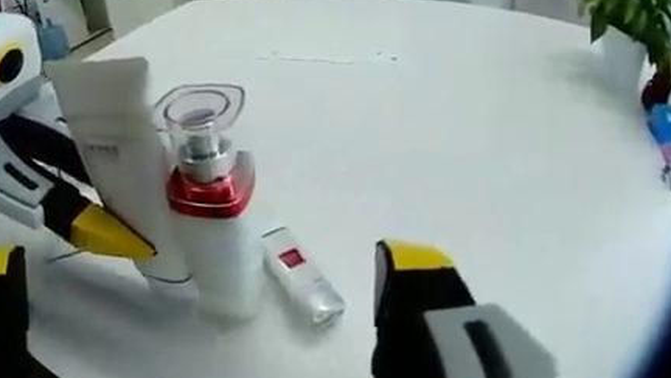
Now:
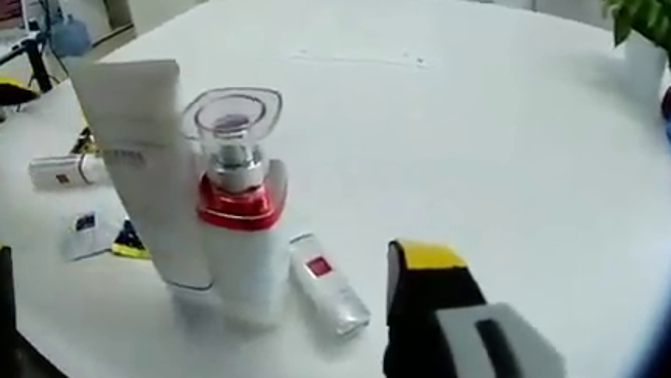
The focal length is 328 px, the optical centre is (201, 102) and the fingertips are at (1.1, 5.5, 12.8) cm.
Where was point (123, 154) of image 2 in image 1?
[98, 149]
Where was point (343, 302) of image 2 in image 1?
[317, 292]
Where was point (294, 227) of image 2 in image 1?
[267, 221]
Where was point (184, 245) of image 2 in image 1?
[159, 237]
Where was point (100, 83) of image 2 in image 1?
[75, 81]
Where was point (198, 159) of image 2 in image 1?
[168, 152]
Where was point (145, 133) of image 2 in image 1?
[118, 127]
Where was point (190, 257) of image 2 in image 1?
[166, 250]
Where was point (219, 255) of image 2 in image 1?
[193, 247]
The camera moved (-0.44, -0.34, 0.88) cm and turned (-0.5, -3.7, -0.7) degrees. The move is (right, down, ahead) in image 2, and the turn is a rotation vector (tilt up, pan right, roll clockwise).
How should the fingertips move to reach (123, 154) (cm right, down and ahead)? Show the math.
Match in image 1: (98, 149)
Lens distortion: small
Corrected for the turn = (98, 149) rotated by (0.5, 3.7, 0.7) degrees = (120, 144)
Parallax in y = 144 − 154 = -10 px
Pixels from centre = 144 − 102 = 42 px
Depth = (focal length × move down − pixels from centre × move ahead) / parallax = (328 × (-0.34) − 42 × 0.88) / (-10) = (-111.52 − 36.96) / (-10) = -148.48 / (-10) = 14.8 cm
Right of the camera ≈ -3.7 cm
Down from the camera ≈ 2.5 cm
Offset = (right, down, depth) − fingertips = (-3.7, 2.5, 14.8) − (1.1, 5.5, 12.8) = (-4.8, -3.0, 2.0) cm
Would closing now pinch that exact spot? no
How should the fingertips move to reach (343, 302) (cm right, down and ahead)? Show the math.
Match in image 1: (317, 292)
Lens distortion: too large to triangulate
Estimated depth ≈ 15.9 cm
Right of the camera ≈ 8.7 cm
Down from the camera ≈ 12.3 cm
Offset = (right, down, depth) − fingertips = (8.7, 12.3, 15.9) − (1.1, 5.5, 12.8) = (7.6, 6.8, 3.1) cm
Would closing now pinch that exact spot? no
